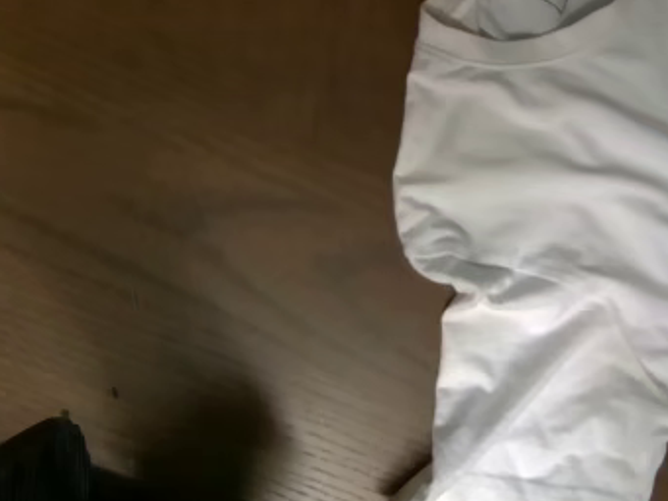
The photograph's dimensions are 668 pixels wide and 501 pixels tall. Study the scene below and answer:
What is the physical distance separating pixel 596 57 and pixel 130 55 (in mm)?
264

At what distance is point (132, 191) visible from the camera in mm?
378

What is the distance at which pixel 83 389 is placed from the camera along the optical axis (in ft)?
1.28

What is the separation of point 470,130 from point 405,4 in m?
0.08

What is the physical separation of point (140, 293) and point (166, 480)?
0.11 m

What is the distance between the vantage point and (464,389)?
367 millimetres

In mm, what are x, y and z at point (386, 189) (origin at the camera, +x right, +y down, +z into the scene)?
(31, -35, 365)

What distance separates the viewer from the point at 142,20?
36.8cm

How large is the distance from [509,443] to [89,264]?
26.4 centimetres

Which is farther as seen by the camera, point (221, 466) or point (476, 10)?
point (221, 466)

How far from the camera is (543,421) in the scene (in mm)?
361

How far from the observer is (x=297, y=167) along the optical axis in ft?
1.21

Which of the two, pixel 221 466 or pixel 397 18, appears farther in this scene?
pixel 221 466

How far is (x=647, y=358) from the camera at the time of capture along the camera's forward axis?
35.5 centimetres

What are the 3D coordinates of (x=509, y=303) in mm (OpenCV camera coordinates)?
(99, 30, 354)

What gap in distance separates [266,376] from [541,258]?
173 millimetres

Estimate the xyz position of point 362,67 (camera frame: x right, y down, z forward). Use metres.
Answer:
(0.017, -0.104, 0.360)

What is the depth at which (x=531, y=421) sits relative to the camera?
36.1 cm

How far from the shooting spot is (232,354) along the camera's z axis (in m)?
0.38

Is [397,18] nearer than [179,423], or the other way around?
[397,18]
